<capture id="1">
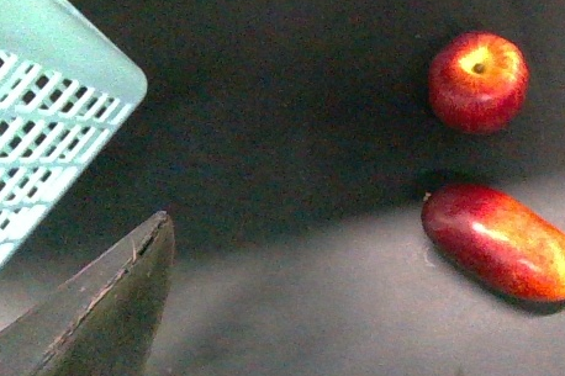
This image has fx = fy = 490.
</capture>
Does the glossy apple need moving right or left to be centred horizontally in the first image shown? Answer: left
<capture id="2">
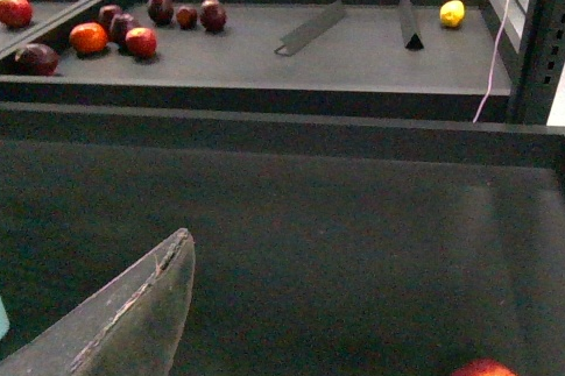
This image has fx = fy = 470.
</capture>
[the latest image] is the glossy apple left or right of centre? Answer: left
